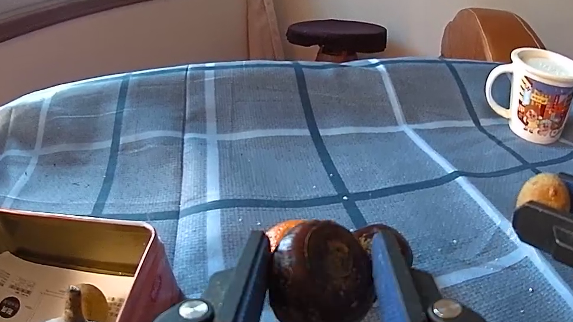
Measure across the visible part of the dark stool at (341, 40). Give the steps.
True size ≈ 57.2 cm
Edge pixels: (286, 38), (386, 43)
Apparent size = √((386 − 286)² + (43 − 38)²) = 100 px
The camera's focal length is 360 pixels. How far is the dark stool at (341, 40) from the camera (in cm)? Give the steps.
Distance = focal length × true size / apparent size = 360 × 57.2 / 100 = 205.9 cm
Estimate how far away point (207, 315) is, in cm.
7.4
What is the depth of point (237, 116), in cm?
36.3
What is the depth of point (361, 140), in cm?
36.5
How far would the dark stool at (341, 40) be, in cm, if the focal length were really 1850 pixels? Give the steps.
Distance = focal length × true size / apparent size = 1850 × 57.2 / 100 = 1058.2 cm
